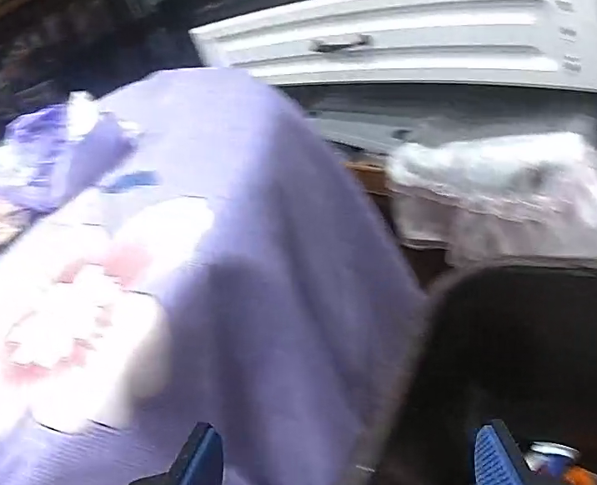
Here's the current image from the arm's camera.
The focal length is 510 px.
> Depth of the point at (432, 396) from the viewer? Reply in plain English.
The depth is 14.7 inches.
> Estimate, in the real 3D scene, the distance from the point at (329, 440) to the point at (304, 38). Reply in plain English.
About 27.3 inches, straight-line.
> Checking: how far is the point at (0, 371) from my camera right now? Reply in plain English.
Approximately 8.4 inches.
